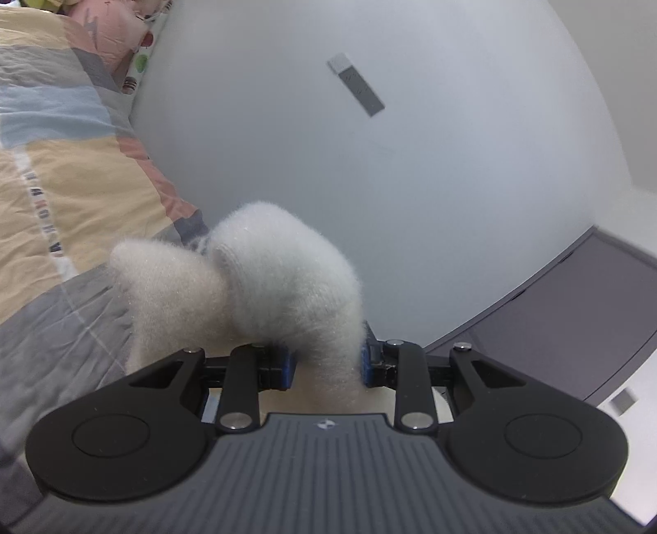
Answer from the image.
Find the distance between the dark wardrobe at pixel column 575, row 299 and the camera. (in meters) Answer in JSON. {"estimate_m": 1.26}
I want to know how far pixel column 534, row 144 is from the camera. (in meters) Answer in JSON. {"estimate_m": 1.36}
What's the range from the camera to the switch panel at pixel column 356, row 84 in meters? Answer in JSON. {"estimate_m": 1.33}
Depth estimate for pixel column 315, row 224, please. (in meters) Answer in JSON. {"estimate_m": 1.56}
what is distance of pixel column 352, row 55 to the camera
(in meters) Answer in JSON. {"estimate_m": 1.28}
Pixel column 352, row 55 and pixel column 534, row 144: distance in meters? Answer in JSON. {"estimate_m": 1.10}
